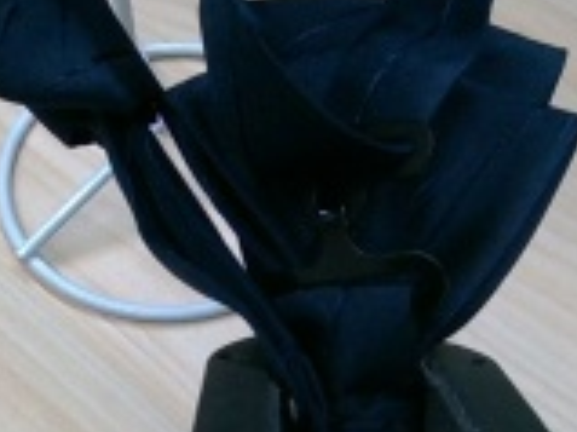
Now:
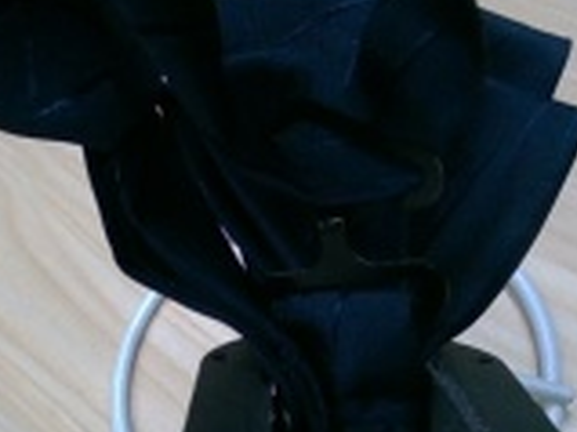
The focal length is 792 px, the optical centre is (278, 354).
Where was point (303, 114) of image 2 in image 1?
moved
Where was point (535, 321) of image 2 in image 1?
hidden
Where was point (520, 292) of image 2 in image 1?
hidden
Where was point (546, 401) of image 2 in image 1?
hidden
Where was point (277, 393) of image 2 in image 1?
on the gripper
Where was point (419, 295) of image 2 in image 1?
on the gripper
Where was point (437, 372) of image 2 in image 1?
on the gripper
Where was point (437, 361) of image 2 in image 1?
on the gripper
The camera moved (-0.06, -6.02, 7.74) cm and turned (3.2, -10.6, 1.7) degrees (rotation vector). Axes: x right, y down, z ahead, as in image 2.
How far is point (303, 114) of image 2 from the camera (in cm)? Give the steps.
In image 1: it moved, so can't triangulate
Estimated depth: about 9.1 cm
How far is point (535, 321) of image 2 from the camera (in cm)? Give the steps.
In image 1: hidden, so can't triangulate
Estimated depth: about 23.8 cm
